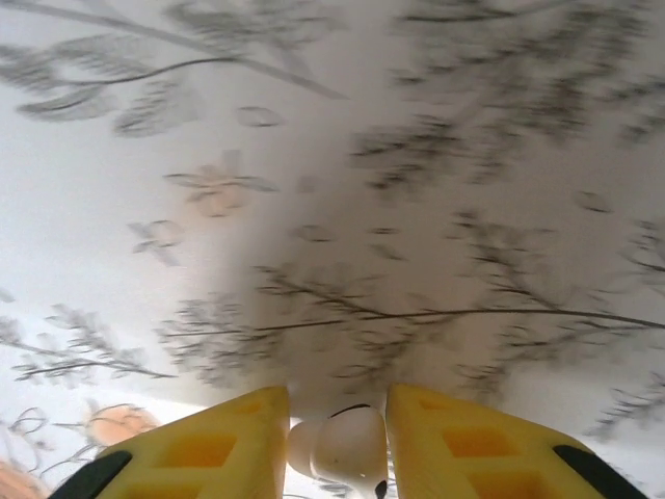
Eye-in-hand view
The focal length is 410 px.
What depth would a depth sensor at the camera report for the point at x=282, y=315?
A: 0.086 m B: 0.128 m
A: 0.086 m

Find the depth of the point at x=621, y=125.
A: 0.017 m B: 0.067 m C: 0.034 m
B: 0.067 m

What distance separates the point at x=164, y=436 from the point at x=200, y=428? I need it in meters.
0.006 m.

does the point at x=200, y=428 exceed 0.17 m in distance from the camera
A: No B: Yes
A: No

